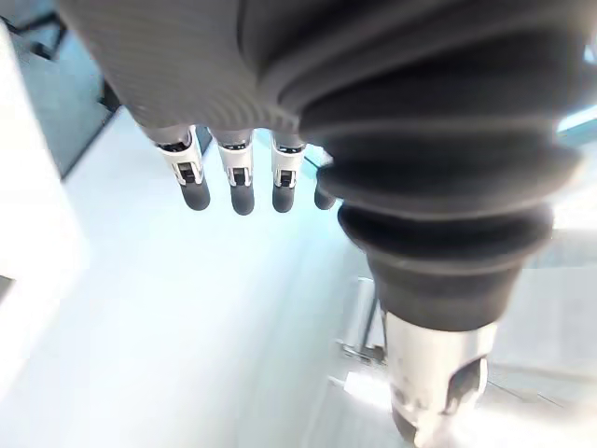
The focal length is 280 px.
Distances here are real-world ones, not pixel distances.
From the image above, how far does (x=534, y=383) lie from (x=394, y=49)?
5.995 ft

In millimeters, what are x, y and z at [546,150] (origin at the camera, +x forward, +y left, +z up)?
(53, -45, 15)

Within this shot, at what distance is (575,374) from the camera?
4.018 ft

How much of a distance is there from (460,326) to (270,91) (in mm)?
73

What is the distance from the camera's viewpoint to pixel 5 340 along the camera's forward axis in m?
0.67

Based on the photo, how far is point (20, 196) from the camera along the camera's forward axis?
0.44m

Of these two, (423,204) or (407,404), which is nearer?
(423,204)

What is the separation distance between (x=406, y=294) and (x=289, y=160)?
108 millimetres

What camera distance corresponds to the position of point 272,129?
86 millimetres

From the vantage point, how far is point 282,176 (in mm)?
171

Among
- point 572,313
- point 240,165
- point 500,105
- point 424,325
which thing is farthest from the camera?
point 572,313

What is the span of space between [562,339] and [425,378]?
1742 millimetres

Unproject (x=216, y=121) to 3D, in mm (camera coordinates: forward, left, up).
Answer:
(83, 26, 32)

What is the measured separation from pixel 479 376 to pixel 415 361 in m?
0.03

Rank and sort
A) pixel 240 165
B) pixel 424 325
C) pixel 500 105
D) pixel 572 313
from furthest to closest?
1. pixel 572 313
2. pixel 240 165
3. pixel 424 325
4. pixel 500 105

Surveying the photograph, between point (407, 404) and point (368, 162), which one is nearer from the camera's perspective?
point (368, 162)

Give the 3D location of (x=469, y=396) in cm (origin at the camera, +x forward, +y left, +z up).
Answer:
(10.2, -5.9, -5.9)

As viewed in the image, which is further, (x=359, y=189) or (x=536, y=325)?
(x=536, y=325)

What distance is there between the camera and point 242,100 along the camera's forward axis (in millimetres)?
71

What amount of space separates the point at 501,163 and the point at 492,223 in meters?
0.01

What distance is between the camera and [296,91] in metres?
0.06

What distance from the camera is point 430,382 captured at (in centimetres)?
8.6

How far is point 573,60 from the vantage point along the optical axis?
1.84 inches
